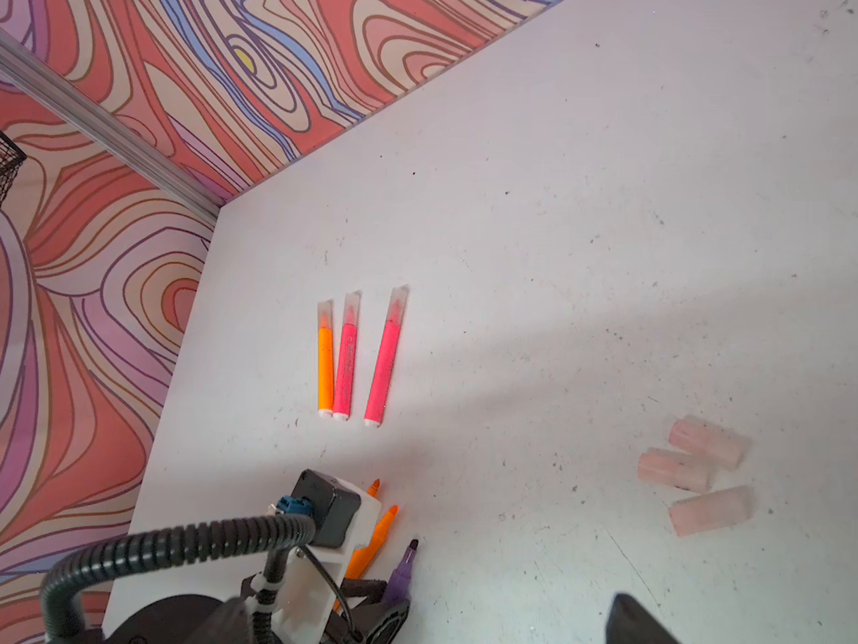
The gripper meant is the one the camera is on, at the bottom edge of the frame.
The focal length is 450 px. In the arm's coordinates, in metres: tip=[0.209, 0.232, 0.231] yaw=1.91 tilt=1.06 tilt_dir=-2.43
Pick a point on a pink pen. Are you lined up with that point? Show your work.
Pink pen: at (382, 375)
Spot straight below the gripper: (636, 623)
Offset right in the image: about -0.190 m
Offset up in the image: about 0.196 m
Image right, in the arm's axes = (cos(yaw), sin(yaw)) = (cos(1.91), sin(1.91)) = (-0.333, 0.943)
Image up, in the arm's axes = (-sin(yaw), cos(yaw)) = (-0.943, -0.333)
Move = offset right * image right + offset up * image up = -0.190 * (-0.333, 0.943) + 0.196 * (-0.943, -0.333) = (-0.122, -0.244) m
Target = tip + move = (0.209, 0.232) + (-0.122, -0.244) = (0.087, -0.012) m
Length of the move = sqrt((-0.122)^2 + (-0.244)^2) = 0.273 m
Lined up (within 0.02 m)? 0.273 >= 0.02, so no
